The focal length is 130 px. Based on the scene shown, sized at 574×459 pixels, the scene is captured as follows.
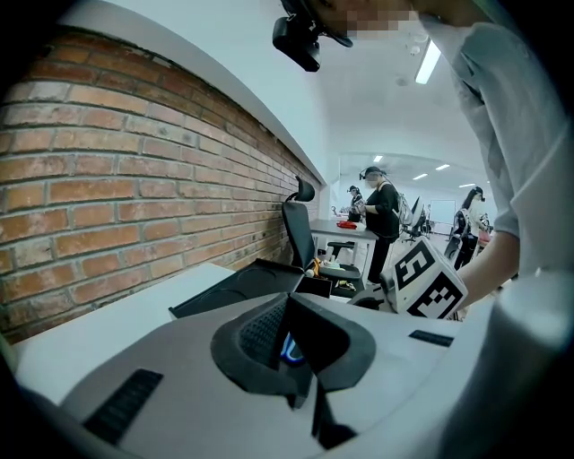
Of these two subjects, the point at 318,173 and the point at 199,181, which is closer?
the point at 199,181

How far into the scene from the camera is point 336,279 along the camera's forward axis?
2.484 feet

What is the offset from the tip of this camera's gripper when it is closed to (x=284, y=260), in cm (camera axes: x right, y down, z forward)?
(-3.7, 25.4, 118.7)

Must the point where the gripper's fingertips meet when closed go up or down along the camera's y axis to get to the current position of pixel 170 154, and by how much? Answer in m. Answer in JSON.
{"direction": "up", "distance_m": 0.287}

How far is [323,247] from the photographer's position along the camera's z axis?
290.7 centimetres

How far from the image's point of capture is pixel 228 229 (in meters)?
0.598

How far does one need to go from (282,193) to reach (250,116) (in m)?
0.603

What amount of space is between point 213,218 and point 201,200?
9.3 centimetres

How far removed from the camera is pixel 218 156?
489 millimetres

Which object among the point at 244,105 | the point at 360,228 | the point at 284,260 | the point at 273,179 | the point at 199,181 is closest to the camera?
the point at 199,181

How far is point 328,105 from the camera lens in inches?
88.19

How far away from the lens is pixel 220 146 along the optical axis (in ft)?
1.595

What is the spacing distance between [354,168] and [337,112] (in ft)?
7.111

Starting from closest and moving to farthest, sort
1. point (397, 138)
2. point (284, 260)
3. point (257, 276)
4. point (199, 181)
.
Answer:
point (257, 276) < point (199, 181) < point (284, 260) < point (397, 138)

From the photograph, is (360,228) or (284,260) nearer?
(284,260)

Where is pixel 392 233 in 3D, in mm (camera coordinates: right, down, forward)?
(1273, 56, 1412)

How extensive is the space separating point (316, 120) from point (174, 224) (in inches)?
71.52

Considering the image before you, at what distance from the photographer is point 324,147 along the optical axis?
1.941m

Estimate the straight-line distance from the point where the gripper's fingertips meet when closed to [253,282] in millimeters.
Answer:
189

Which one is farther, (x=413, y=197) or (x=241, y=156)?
(x=413, y=197)

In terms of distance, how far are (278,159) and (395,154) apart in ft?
8.994

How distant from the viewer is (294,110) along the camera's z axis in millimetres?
791

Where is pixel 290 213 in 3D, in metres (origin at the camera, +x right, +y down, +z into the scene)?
(0.017, -0.105, 0.931)

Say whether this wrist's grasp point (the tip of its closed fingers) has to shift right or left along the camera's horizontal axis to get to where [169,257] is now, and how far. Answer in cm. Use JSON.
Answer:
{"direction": "left", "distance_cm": 39.3}

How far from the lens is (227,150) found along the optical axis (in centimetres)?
52.4

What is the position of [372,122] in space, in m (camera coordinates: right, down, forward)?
(1.733, -2.182, 2.071)

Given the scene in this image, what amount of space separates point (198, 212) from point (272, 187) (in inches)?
22.89
